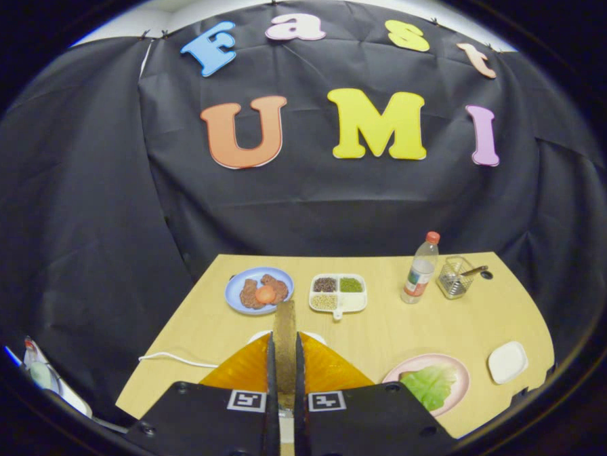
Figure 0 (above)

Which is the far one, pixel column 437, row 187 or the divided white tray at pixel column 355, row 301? pixel column 437, row 187
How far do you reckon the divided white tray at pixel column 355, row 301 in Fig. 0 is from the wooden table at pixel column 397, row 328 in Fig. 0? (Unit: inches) roughly 5.5 in
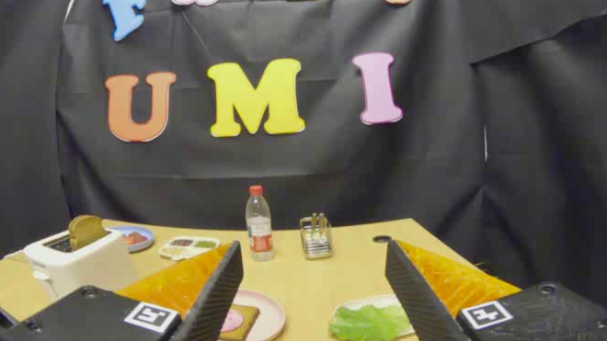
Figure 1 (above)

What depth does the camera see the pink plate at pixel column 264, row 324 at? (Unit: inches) roughly 17.8 in
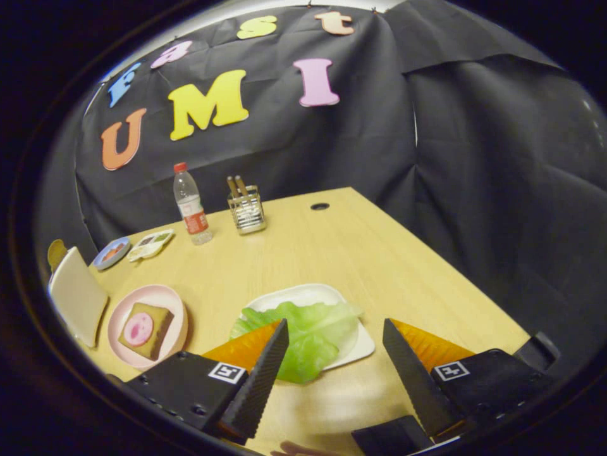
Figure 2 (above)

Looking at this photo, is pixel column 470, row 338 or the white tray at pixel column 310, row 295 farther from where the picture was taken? the white tray at pixel column 310, row 295
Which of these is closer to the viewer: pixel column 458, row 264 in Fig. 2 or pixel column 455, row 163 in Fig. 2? pixel column 455, row 163 in Fig. 2
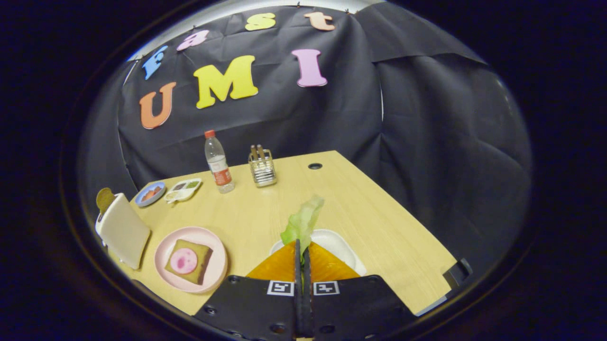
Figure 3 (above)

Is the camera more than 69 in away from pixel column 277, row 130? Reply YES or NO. NO
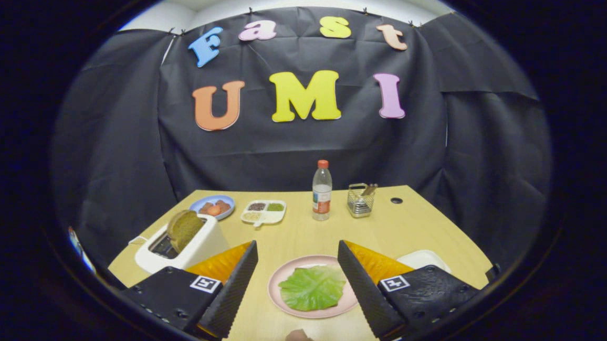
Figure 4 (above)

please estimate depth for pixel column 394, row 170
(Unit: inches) roughly 35.8 in
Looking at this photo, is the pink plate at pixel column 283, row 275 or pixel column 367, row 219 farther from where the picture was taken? pixel column 367, row 219
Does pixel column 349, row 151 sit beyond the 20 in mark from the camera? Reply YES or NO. YES
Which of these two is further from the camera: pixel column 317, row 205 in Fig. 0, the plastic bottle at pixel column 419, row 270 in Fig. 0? pixel column 317, row 205 in Fig. 0
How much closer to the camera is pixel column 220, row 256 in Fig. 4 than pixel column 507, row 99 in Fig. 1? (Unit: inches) 28.3 in
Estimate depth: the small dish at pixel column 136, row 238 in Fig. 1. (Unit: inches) roughly 31.2 in
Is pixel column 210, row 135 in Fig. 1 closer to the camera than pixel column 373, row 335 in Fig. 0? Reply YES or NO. NO
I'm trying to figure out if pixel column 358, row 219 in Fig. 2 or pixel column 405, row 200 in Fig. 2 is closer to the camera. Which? pixel column 358, row 219 in Fig. 2
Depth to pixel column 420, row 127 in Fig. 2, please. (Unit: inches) roughly 25.3 in
